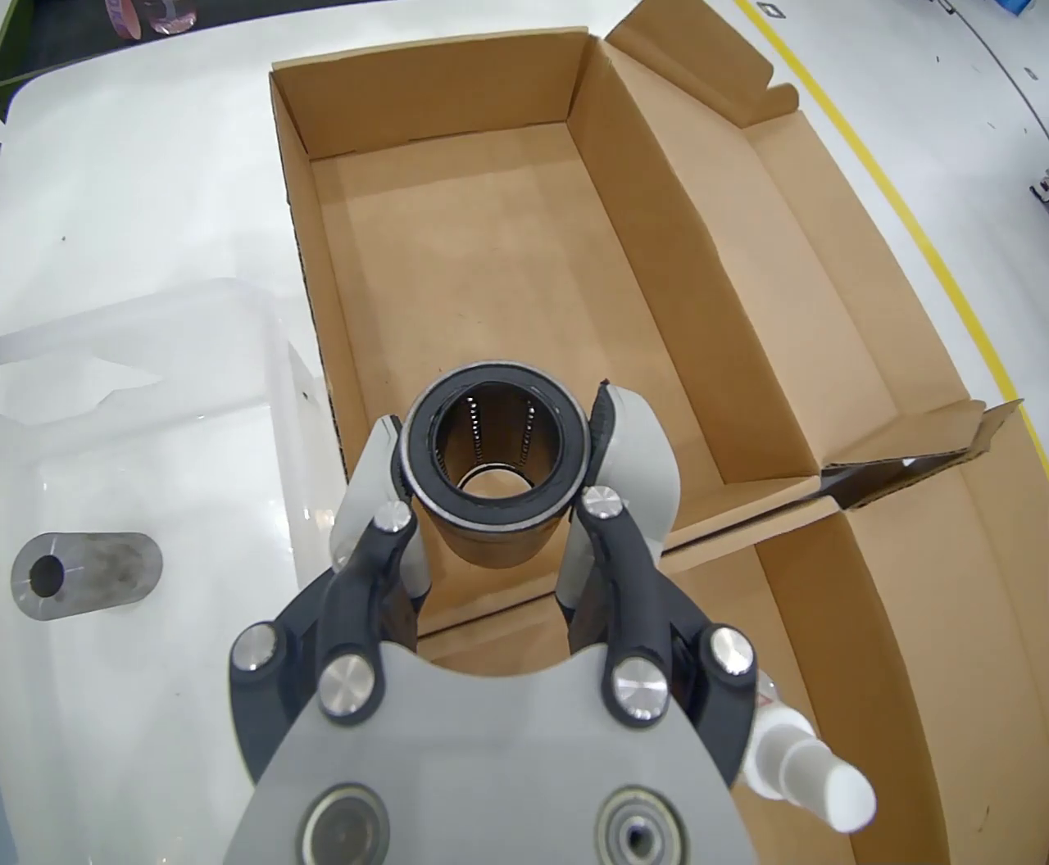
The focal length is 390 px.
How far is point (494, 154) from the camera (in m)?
0.29
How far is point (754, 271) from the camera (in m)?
0.22
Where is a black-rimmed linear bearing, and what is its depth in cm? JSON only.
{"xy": [491, 536], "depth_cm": 9.8}
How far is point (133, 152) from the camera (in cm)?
27.2
